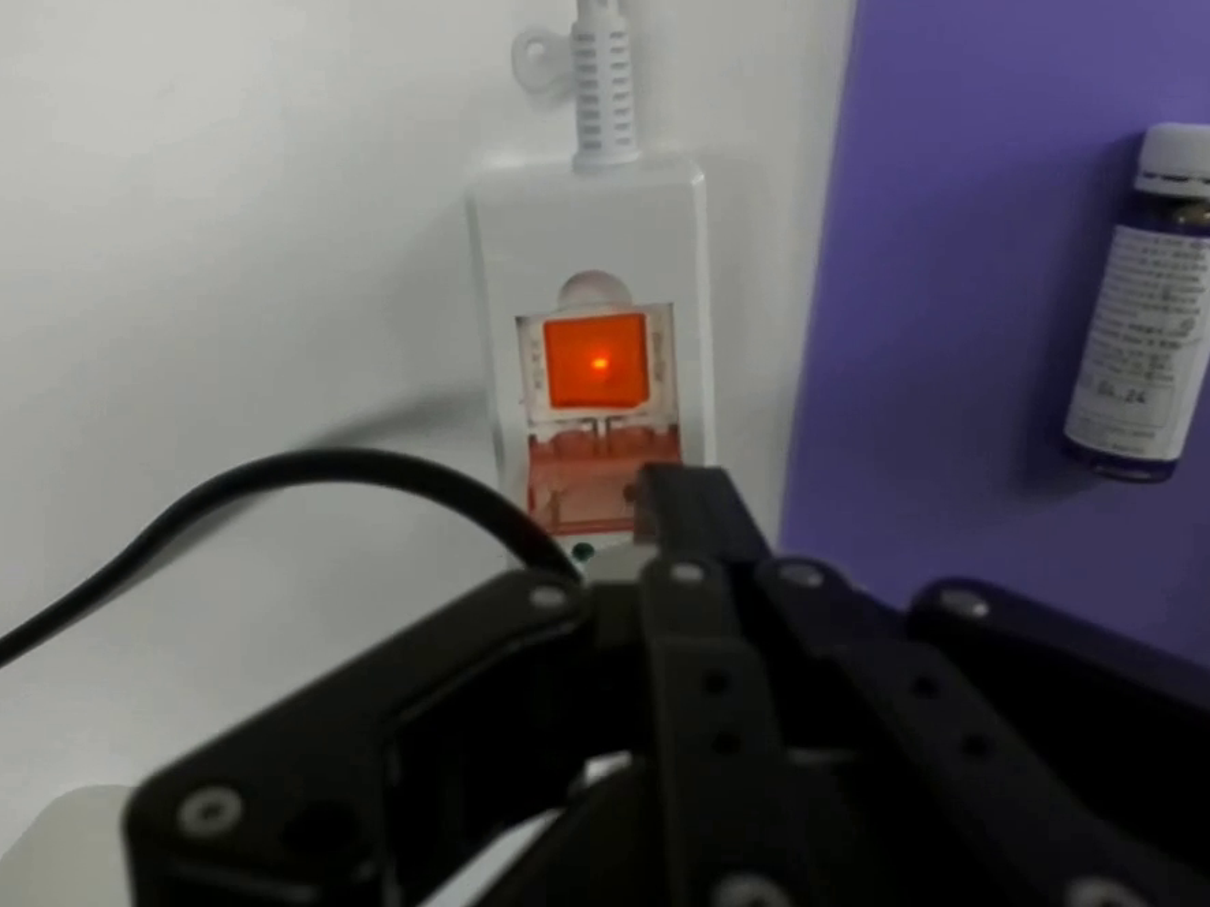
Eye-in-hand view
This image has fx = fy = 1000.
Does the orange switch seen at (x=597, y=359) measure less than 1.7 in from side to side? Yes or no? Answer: yes
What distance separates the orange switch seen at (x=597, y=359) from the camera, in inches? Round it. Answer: 8 in
